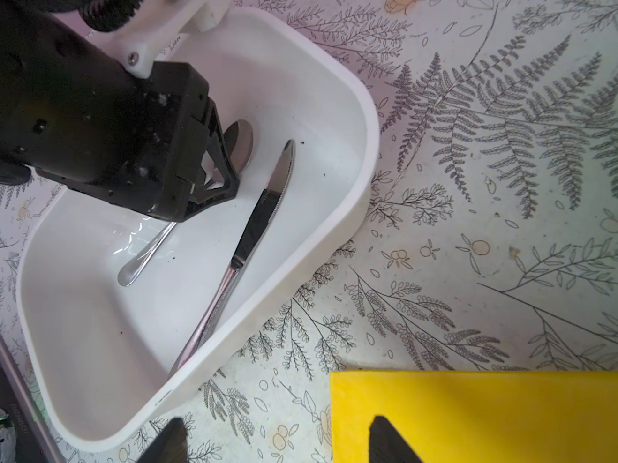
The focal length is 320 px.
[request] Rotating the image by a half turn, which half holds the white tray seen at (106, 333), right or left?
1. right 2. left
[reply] 1. right
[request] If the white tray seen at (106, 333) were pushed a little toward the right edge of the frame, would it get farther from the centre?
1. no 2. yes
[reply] 1. no
